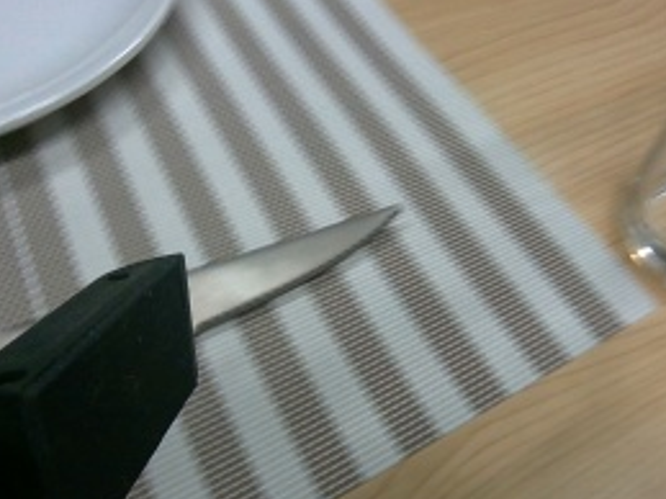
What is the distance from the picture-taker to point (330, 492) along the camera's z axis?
5.37 inches

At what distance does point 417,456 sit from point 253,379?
0.159ft

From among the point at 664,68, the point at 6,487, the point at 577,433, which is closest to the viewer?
the point at 6,487

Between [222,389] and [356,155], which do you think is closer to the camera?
[222,389]

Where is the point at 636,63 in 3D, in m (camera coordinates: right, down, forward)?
(0.135, -0.083, 0.235)

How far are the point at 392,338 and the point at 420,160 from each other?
7.2 centimetres

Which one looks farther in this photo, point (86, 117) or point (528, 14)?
point (528, 14)

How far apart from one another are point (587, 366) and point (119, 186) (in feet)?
0.519

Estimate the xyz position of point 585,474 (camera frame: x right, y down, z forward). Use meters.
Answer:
(0.066, 0.059, 0.137)

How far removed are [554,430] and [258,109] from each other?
0.497 ft

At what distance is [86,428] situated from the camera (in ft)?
0.222

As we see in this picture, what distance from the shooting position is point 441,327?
16.2 cm

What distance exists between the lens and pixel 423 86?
22.4 centimetres

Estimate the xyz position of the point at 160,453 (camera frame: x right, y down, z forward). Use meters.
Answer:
(-0.042, 0.051, 0.142)

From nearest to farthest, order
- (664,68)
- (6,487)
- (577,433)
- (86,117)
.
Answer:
(6,487), (577,433), (86,117), (664,68)

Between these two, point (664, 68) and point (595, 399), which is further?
point (664, 68)

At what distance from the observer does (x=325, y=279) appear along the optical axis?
0.171 meters

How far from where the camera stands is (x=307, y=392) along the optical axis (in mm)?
151

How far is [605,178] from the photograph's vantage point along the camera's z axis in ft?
0.645

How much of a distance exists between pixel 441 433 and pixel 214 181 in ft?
0.362

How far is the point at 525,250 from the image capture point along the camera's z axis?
0.582ft

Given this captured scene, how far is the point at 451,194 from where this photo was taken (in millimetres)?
191

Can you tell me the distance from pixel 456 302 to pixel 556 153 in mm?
80
